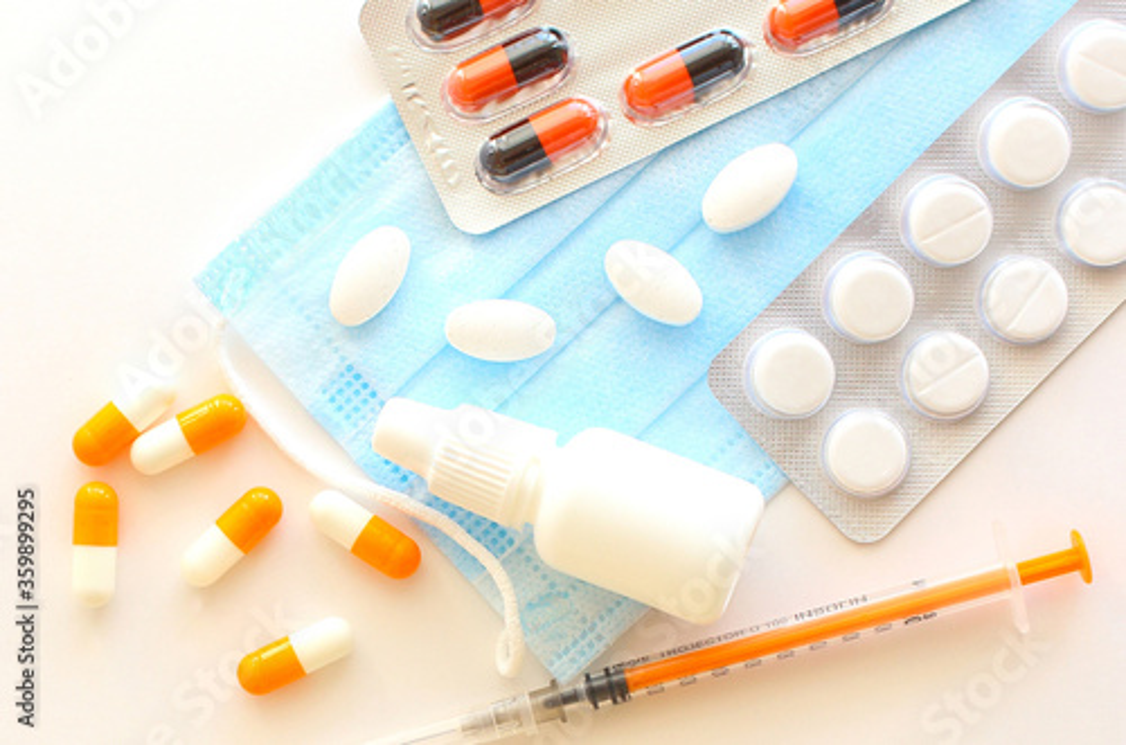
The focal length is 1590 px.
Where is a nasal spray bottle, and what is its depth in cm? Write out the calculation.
Location: (588, 503)
Edge pixels: (377, 422), (742, 561)
Apparent span = √((742 − 377)² + (561 − 422)²) = 391 px
Real span ≈ 6.4 cm
Distance = focal length × real span ÷ apparent span = 1590 × 6.4 ÷ 391 = 26.0 cm
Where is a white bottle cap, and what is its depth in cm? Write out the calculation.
Location: (465, 453)
Edge pixels: (377, 422), (523, 476)
Apparent span = √((523 − 377)² + (476 − 422)²) = 156 px
Real span ≈ 2.6 cm
Distance = focal length × real span ÷ apparent span = 1590 × 2.6 ÷ 156 = 26.5 cm
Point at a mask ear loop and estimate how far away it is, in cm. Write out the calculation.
Location: (383, 496)
Edge pixels: (217, 343), (523, 631)
Apparent span = √((523 − 217)² + (631 − 343)²) = 420 px
Real span ≈ 7.3 cm
Distance = focal length × real span ÷ apparent span = 1590 × 7.3 ÷ 420 = 27.6 cm
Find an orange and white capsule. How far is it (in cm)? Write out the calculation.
Location: (95, 545)
Edge pixels: (93, 606), (97, 482)
Apparent span = √((97 − 93)² + (606 − 482)²) = 124 px
Real span ≈ 2.2 cm
Distance = focal length × real span ÷ apparent span = 1590 × 2.2 ÷ 124 = 28.2 cm
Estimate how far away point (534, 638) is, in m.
0.276
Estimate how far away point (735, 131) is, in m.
0.279
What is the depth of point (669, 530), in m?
0.260
